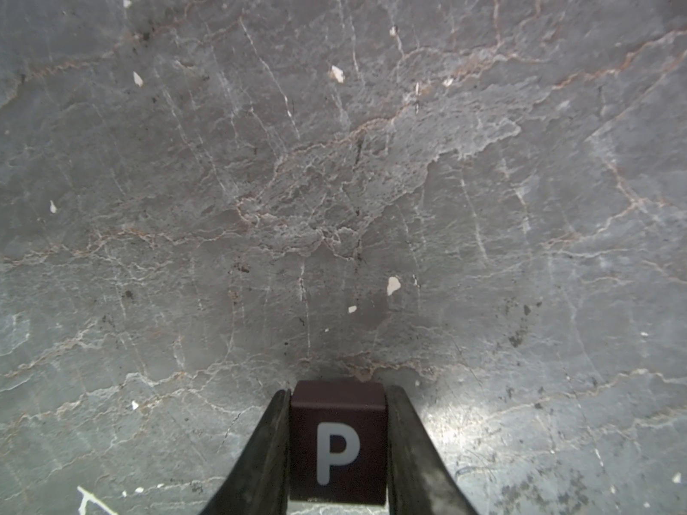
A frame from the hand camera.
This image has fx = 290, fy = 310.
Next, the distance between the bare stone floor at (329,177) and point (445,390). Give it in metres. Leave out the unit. 0.079
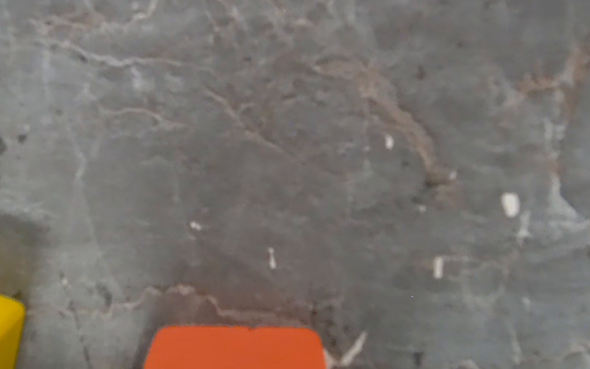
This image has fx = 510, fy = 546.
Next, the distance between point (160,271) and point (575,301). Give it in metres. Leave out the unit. 0.073
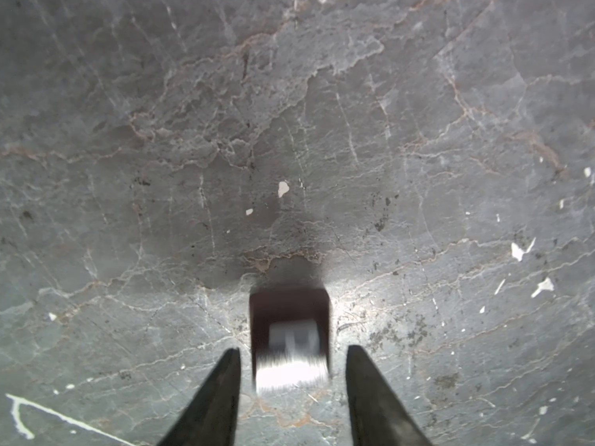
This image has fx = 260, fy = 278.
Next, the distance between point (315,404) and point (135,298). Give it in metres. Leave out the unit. 0.098
